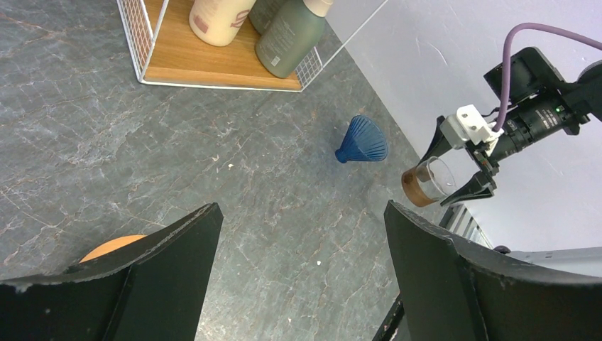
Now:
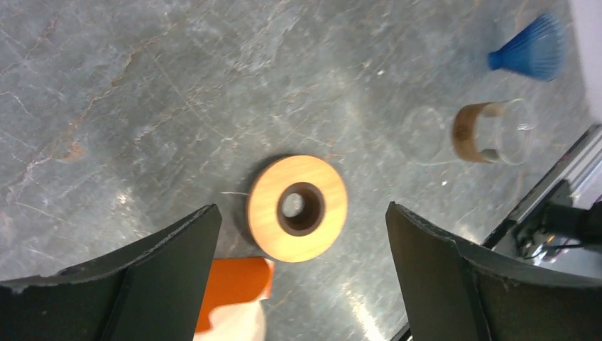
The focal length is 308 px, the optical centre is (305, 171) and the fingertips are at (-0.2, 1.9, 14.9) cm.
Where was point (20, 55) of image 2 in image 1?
out of view
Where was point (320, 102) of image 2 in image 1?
[166, 190]
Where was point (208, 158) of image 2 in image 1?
[19, 248]
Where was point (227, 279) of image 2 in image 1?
out of view
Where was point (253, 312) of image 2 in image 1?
out of view
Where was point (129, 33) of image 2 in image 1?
out of view
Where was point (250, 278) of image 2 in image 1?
out of view
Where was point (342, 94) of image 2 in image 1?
[191, 183]
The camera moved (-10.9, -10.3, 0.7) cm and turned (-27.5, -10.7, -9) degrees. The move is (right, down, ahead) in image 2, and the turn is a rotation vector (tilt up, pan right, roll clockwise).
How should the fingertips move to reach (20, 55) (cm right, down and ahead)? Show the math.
In image 1: out of view, so can't triangulate
Estimated depth ≈ 24.4 cm
Right of the camera ≈ -22.8 cm
Down from the camera ≈ -9.3 cm
From the fingertips = (right, down, depth) - fingertips = (-22.8, -9.3, 24.4) - (-0.2, 1.9, 14.9) = (-22.6, -11.2, 9.5) cm
Would the fingertips close on that exact spot? no
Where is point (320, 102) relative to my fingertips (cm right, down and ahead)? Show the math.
In image 1: (166, 190)
Lens distortion: small
Corrected for the turn = (166, 190) rotated by (27.5, 10.7, 9) degrees = (231, 19)
Disparity in x = 231 - 320 = -89 px
Pixels from centre = 231 - 305 = -74 px
Depth = (focal length × move right - pixels from centre × move ahead) / disparity = (308 × (-10.9) - (-74) × 0.7) / (-89) = (-3357.2 - (-51.8)) / (-89) = -3305.4 / (-89) = 37.1 cm
Right of the camera = (x - centre x) × depth / focal length = (320 - 305) × 37.1 / 308 = 1.8 cm
Down from the camera = (y - centre y) × depth / focal length = (102 - 171) × 37.1 / 308 = -8.3 cm
From the fingertips = (right, down, depth) - fingertips = (1.8, -8.3, 37.1) - (-0.2, 1.9, 14.9) = (2.0, -10.2, 22.2) cm
Would the fingertips close on that exact spot? no
